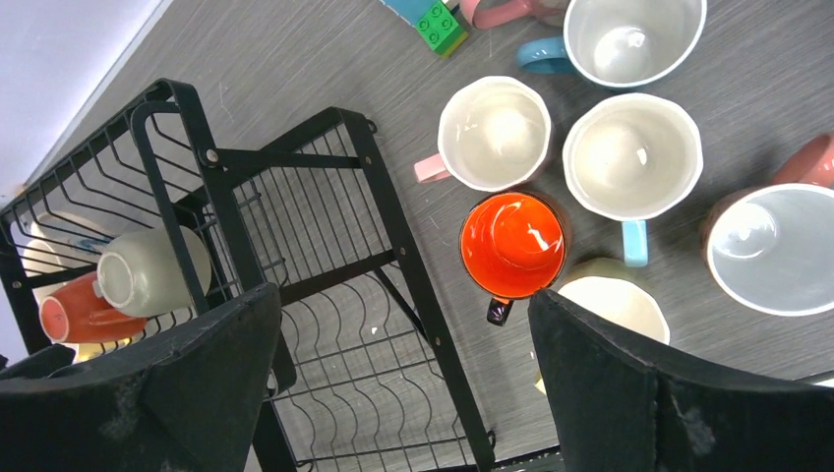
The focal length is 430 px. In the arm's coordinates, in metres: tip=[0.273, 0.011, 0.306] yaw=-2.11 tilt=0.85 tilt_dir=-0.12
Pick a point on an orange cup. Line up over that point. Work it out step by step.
Orange cup: pixel (516, 226)
Spot straight below the gripper: (524, 231)
Error right in the image ≈ -0.006 m
Error up in the image ≈ 0.004 m
Image right, in the arm's axes = (cos(yaw), sin(yaw)) = (cos(-2.11), sin(-2.11)) = (-0.513, -0.858)
Image up, in the arm's axes = (-sin(yaw), cos(yaw)) = (0.858, -0.513)
Move = error right × image right + error up × image up = -0.006 × (-0.513, -0.858) + 0.004 × (0.858, -0.513) = (0.007, 0.003) m
Target = tip + move = (0.273, 0.011) + (0.007, 0.003) = (0.280, 0.014) m
Distance to move = √(0.007² + 0.003²) = 0.008 m
Already lined up (within 0.02 m)? 0.008 < 0.02, so yes
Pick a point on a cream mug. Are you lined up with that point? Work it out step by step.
Cream mug: pixel (496, 127)
Spot straight below the gripper: (524, 231)
Error right in the image ≈ -0.014 m
Error up in the image ≈ 0.081 m
Image right, in the arm's axes = (cos(yaw), sin(yaw)) = (cos(-2.11), sin(-2.11)) = (-0.513, -0.858)
Image up, in the arm's axes = (-sin(yaw), cos(yaw)) = (0.858, -0.513)
Move = error right × image right + error up × image up = -0.014 × (-0.513, -0.858) + 0.081 × (0.858, -0.513) = (0.077, -0.030) m
Target = tip + move = (0.273, 0.011) + (0.077, -0.030) = (0.350, -0.019) m
Distance to move = √(0.077² + (-0.030)²) = 0.083 m
Lined up (within 0.02 m)? 0.083 ≥ 0.02, so no
